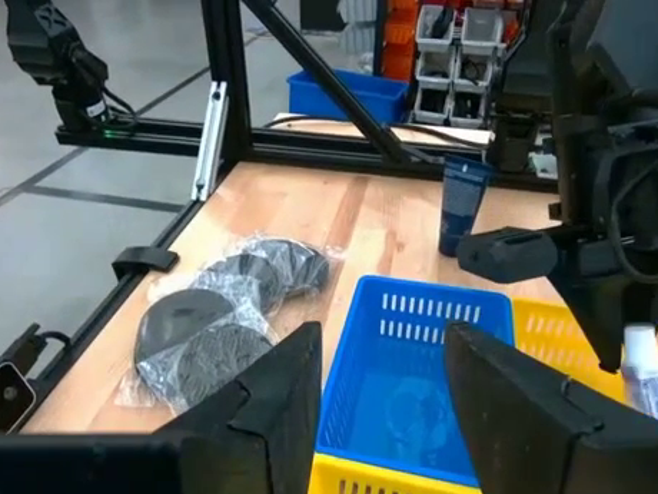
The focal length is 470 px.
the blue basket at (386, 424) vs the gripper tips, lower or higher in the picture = lower
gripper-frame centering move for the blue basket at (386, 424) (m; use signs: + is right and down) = (+0.024, +0.165)
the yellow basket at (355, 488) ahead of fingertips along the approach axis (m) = 0.091
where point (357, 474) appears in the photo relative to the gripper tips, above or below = below
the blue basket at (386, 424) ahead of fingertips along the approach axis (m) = 0.166
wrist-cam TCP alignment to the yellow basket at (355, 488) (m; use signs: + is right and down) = (-0.001, +0.144)
